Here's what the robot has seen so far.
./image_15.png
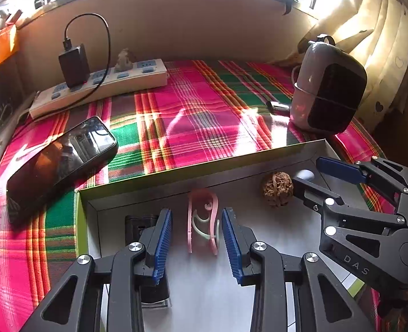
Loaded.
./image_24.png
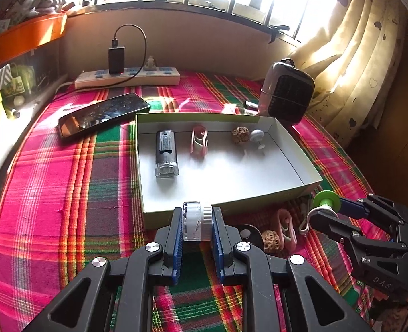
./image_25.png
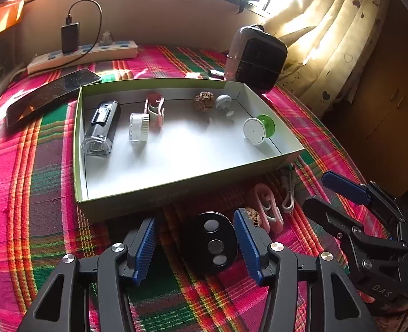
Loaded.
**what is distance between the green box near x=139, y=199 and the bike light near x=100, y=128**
~8.0 cm

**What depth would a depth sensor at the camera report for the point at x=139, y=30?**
~36.5 cm

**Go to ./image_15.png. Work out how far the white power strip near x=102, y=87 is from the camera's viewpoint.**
~21.8 cm

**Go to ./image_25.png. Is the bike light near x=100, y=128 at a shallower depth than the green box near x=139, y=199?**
no

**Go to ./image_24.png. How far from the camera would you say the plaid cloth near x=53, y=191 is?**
~14.9 cm

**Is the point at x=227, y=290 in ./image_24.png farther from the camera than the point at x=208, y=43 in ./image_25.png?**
no

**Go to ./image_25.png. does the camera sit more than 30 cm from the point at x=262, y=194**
no

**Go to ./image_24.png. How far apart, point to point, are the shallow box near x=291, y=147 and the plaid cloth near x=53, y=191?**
~34.8 cm

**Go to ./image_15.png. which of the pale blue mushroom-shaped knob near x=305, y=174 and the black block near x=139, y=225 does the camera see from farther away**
the pale blue mushroom-shaped knob

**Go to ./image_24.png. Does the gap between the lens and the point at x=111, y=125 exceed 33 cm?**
no

